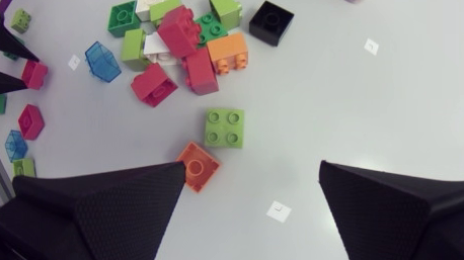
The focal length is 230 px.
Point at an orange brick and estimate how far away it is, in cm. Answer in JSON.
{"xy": [199, 167], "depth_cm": 17.8}
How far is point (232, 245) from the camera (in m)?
0.184
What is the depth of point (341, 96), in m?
0.213
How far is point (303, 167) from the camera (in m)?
0.199
